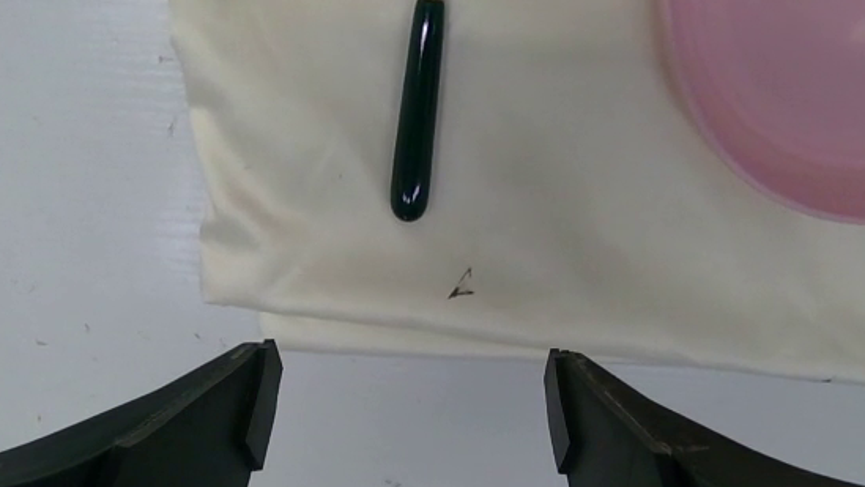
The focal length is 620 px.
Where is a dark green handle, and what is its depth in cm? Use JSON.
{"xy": [421, 90], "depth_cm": 22.8}
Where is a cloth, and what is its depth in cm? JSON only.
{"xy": [585, 227], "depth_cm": 25.7}
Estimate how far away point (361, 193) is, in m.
0.253
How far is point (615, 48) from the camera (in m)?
0.225
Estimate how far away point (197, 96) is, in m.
0.233
